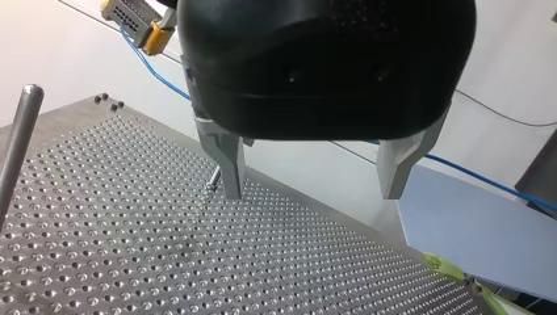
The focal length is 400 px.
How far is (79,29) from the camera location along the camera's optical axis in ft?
3.663

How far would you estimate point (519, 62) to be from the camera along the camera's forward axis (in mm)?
1292

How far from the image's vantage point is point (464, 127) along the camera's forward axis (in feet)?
4.524

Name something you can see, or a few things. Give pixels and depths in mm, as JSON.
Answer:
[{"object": "tall post", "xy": [16, 151], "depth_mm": 260}]

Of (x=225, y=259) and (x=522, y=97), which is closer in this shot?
(x=225, y=259)

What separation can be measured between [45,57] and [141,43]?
3.204 ft

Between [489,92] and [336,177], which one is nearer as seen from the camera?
[336,177]

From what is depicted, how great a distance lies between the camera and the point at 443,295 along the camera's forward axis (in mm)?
684

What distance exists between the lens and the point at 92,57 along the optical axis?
44.94 inches

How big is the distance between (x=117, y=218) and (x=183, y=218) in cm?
8.4

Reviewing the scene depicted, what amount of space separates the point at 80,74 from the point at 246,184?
767 millimetres

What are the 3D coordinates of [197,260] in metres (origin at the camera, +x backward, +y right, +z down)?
(-0.442, -0.094, 0.100)

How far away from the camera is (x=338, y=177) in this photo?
4.028ft

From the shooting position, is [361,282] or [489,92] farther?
[489,92]

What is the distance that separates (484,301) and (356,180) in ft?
1.771

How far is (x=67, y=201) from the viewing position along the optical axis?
422 mm

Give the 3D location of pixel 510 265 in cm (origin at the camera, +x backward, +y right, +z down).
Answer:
(-91.1, 51.7, 21.8)

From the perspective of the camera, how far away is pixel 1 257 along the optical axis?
32.2 centimetres
